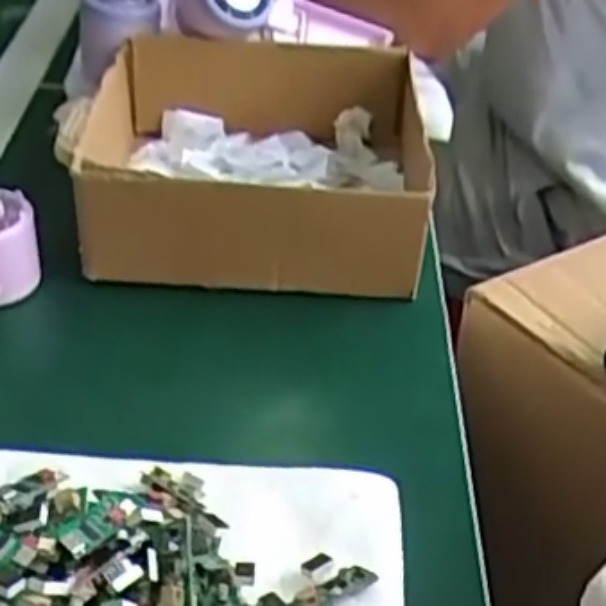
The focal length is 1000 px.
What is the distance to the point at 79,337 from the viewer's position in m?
0.573

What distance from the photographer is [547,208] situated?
1008 millimetres

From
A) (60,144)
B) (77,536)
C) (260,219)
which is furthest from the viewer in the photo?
(60,144)

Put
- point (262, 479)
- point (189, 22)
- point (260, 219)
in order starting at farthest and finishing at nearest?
1. point (189, 22)
2. point (260, 219)
3. point (262, 479)

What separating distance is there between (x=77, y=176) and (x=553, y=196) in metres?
0.582

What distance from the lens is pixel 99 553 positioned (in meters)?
0.384

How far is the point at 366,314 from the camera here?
58.6cm

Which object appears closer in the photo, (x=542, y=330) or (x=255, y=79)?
(x=542, y=330)

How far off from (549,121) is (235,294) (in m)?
0.454

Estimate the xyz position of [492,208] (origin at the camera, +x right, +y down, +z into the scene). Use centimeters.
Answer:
(18.8, -9.3, 100.4)

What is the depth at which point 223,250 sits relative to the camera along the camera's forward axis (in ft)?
1.779

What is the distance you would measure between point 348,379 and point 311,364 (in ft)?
0.078

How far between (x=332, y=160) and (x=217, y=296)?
14.2 cm

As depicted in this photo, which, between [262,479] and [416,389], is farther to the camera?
[416,389]

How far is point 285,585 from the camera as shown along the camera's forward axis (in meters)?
0.406

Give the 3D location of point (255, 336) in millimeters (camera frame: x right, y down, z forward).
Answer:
(-28, 19, 580)

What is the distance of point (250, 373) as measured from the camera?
0.571 meters

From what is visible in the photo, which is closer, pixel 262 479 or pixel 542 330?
pixel 262 479

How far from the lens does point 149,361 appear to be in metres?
0.571

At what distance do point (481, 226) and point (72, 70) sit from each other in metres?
0.451

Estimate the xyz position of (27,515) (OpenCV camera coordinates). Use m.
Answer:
(-0.108, 0.084, 0.388)

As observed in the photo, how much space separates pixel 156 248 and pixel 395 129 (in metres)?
0.240

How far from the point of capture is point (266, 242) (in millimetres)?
534
